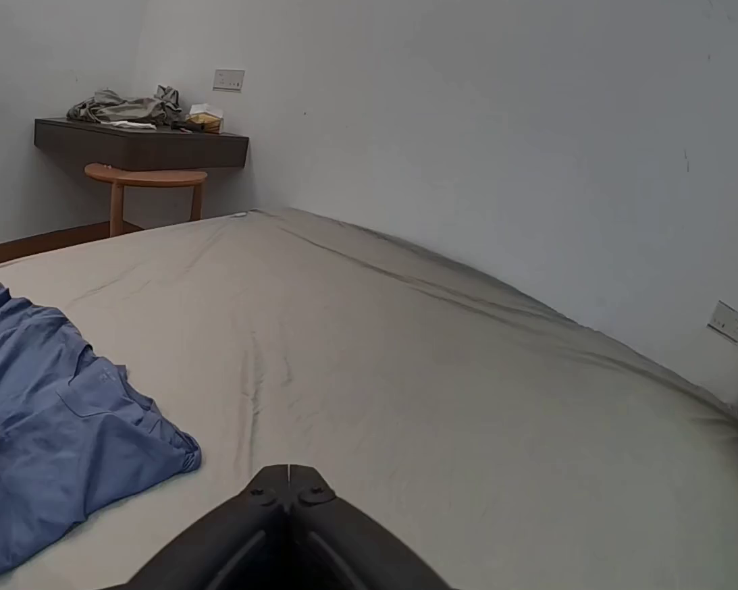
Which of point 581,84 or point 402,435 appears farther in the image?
point 581,84

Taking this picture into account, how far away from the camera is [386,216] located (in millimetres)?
1392

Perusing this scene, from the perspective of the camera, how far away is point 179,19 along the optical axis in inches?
57.14

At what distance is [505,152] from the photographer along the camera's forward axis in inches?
46.36

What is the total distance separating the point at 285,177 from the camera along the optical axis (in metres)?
1.504

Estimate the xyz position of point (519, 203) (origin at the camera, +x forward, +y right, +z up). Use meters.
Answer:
(1.204, 0.505, 0.298)

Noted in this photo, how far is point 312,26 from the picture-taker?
1.271 m

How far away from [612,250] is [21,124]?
8.262ft

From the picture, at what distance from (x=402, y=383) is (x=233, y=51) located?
5.228 feet

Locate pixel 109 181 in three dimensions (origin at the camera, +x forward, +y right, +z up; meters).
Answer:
(0.947, -0.771, 0.359)

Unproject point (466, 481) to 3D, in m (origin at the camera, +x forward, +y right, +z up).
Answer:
(0.457, 0.135, -0.238)

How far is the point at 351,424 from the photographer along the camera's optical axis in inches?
19.51

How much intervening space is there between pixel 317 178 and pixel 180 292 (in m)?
0.922

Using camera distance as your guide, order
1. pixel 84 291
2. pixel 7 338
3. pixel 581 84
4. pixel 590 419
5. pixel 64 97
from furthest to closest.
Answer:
pixel 64 97
pixel 581 84
pixel 590 419
pixel 84 291
pixel 7 338

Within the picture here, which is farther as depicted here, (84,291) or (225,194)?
(225,194)

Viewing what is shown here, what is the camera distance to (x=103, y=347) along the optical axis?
1.518ft

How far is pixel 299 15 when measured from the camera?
1273 millimetres

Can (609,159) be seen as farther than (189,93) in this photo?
No

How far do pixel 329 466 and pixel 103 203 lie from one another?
216.9cm

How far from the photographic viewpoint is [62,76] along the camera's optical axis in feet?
4.181

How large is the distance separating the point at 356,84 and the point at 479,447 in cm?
126.9

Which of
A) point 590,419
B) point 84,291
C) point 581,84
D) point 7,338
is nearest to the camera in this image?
point 7,338

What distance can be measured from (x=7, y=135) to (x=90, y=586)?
2011 mm
